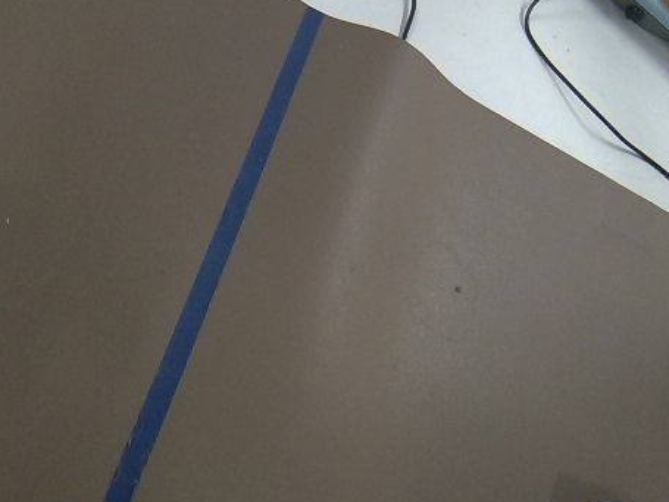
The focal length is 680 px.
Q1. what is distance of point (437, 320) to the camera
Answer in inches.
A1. 13.4 in

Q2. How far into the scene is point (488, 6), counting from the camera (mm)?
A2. 595 mm

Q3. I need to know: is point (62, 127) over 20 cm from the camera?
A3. yes

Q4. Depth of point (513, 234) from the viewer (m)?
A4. 0.381 m

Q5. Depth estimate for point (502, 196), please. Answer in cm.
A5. 38.6 cm

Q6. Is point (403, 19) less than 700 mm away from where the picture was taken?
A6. yes

